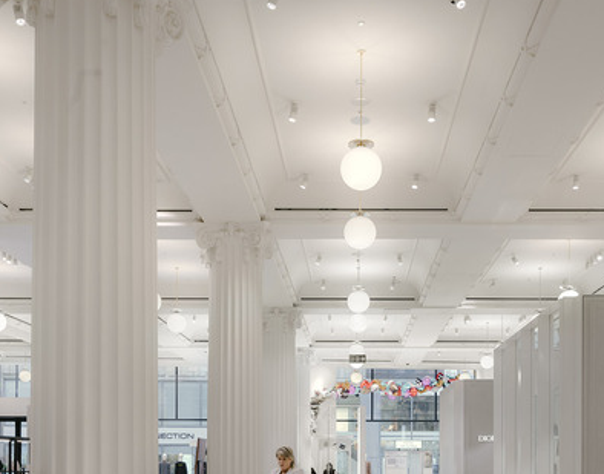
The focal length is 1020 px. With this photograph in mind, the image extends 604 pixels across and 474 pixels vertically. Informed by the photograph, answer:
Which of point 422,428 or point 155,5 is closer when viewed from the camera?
point 155,5

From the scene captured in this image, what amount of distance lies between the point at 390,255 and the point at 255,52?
8.81m

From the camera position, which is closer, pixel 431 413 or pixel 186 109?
pixel 186 109

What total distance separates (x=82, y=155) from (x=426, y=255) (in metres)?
11.6

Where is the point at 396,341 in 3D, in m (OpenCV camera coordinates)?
(2.57, 2.84, 27.58)

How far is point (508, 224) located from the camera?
44.7 feet

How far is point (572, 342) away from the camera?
917cm

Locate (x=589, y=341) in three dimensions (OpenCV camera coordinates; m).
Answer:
(2.63, 0.95, 9.13)

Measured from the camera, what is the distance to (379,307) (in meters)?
20.5

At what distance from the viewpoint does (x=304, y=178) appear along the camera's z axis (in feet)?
43.2

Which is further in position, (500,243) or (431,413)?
(431,413)

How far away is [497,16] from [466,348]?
2231 centimetres

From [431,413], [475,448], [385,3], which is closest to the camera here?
[385,3]

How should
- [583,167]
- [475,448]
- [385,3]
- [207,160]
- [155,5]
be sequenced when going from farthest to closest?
[475,448]
[583,167]
[207,160]
[385,3]
[155,5]

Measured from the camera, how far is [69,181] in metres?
5.98

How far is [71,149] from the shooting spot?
237 inches

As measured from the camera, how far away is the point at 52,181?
601cm

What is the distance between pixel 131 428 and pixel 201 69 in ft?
11.2

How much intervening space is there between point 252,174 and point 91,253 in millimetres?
6108

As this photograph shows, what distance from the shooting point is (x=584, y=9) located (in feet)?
23.7

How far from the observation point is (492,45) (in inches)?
342

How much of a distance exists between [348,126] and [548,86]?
2960 millimetres

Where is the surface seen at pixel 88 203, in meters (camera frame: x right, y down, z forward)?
(-1.23, -0.19, 5.97)
